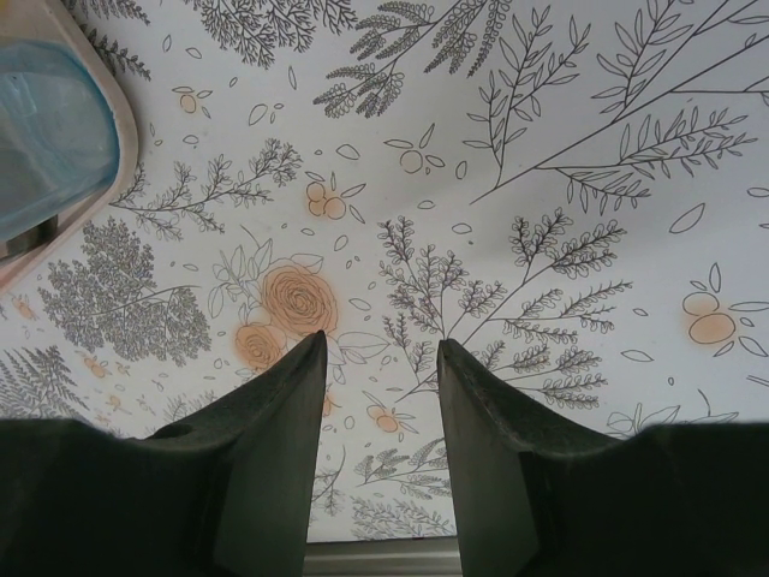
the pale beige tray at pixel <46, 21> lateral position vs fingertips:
13.1 cm to the left
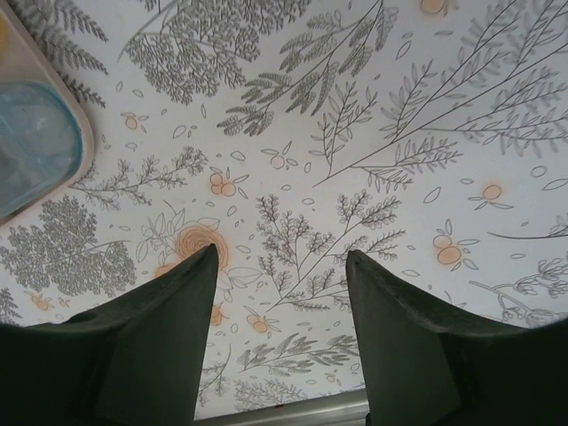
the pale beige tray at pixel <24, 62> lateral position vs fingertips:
15.4 cm to the left
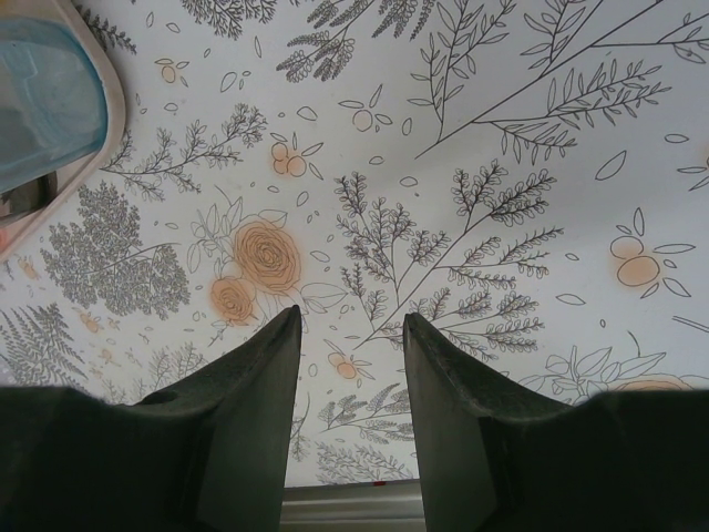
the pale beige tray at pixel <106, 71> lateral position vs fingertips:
11.0 cm to the left
